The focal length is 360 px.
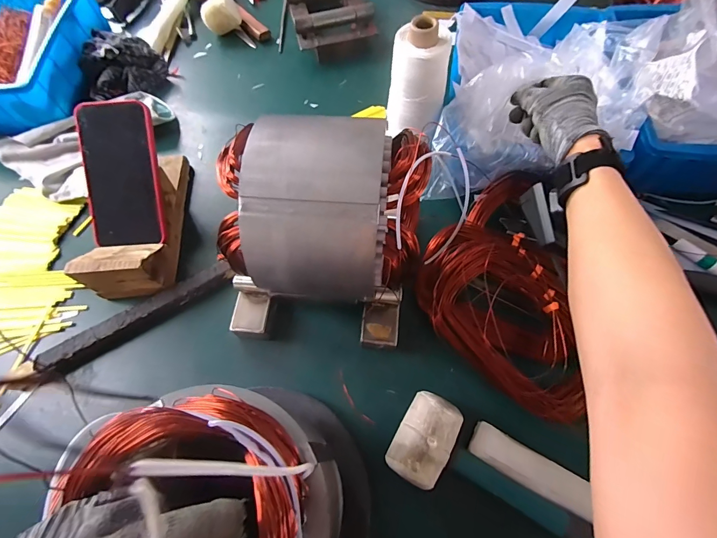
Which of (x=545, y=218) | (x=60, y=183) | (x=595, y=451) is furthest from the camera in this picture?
(x=60, y=183)

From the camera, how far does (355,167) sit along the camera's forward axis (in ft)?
0.847

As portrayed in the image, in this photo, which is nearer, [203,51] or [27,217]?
[27,217]

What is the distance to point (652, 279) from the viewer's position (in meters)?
0.222

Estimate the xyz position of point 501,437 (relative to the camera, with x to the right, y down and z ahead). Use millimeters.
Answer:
(130, 153, 329)

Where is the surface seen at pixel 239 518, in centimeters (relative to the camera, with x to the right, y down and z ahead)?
(-5.0, 10.4, 15.0)

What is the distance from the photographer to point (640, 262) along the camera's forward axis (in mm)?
231

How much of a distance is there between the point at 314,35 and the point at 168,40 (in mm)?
264

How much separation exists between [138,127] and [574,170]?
0.453m

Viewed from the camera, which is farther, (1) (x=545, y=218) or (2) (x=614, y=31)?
(2) (x=614, y=31)

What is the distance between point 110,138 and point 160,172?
6.1cm

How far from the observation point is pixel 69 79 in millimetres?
563

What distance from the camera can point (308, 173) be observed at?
0.846 feet

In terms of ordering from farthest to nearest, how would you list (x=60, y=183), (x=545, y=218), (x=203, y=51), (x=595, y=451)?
(x=203, y=51) > (x=60, y=183) > (x=545, y=218) > (x=595, y=451)

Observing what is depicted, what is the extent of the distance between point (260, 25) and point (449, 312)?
607 mm

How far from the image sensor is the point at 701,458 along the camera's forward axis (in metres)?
0.178

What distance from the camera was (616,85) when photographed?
0.415 m

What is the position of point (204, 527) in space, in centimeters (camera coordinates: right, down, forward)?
(-5.9, 10.0, 13.9)

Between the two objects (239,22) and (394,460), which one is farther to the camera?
(239,22)

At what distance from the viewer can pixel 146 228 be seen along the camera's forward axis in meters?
0.421

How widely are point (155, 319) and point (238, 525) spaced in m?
0.315

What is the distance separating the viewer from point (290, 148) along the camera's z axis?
0.260m

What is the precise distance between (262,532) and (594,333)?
0.230 metres
